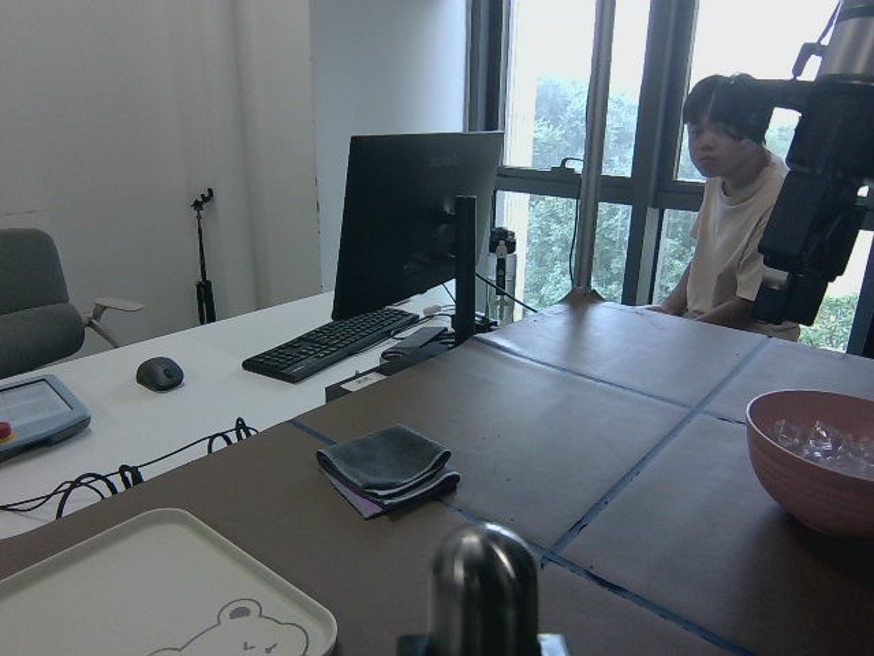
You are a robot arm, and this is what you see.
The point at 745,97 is 40.7 centimetres above the tabletop.
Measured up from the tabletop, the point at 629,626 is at 0.0 centimetres.
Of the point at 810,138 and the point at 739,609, the point at 739,609 is lower.
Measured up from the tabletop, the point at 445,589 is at 29.8 centimetres.
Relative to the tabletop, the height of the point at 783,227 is 32.2 centimetres.
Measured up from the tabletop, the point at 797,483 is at 7.1 centimetres.
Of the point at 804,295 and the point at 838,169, the point at 804,295 is lower.
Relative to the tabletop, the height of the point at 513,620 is 29.7 centimetres.
